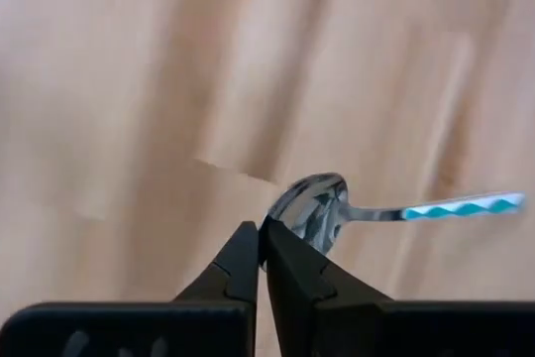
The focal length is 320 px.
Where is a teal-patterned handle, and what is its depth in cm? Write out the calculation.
Position in the image: (496, 203)
Endpoints: (401, 211), (523, 201)
Span in the image = sqrt((523 - 401)**2 + (211 - 201)**2) = 122 px
Physical span ~ 7.3 cm
Depth = focal length * physical span / span in the image = 320 * 7.3 / 122 = 19.1 cm
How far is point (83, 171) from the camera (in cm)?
17.2
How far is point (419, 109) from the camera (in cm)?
17.8
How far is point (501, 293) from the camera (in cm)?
18.7
